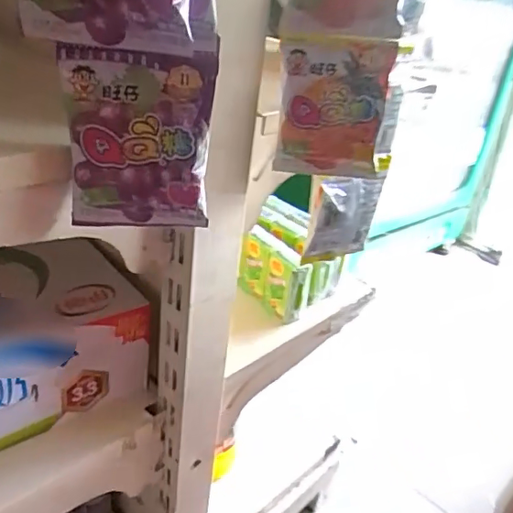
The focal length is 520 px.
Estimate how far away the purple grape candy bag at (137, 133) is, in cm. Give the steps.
Edges: (137, 51), (137, 225)
Actual size ≈ 11.0 cm
Size in pixels = 225 - 51 = 174 px
Distance from the camera = focal length · actual size / size in pixels = 520 · 11.0 / 174 = 32.9 cm
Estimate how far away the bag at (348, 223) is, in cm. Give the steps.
Edges: (329, 176), (329, 258)
Actual size ≈ 8.7 cm
Size in pixels = 258 - 176 = 82 px
Distance from the camera = focal length · actual size / size in pixels = 520 · 8.7 / 82 = 55.2 cm
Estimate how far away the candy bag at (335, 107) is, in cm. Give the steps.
Edges: (335, 38), (335, 176)
Actual size ≈ 11.3 cm
Size in pixels = 176 - 38 = 138 px
Distance from the camera = focal length · actual size / size in pixels = 520 · 11.3 / 138 = 42.6 cm
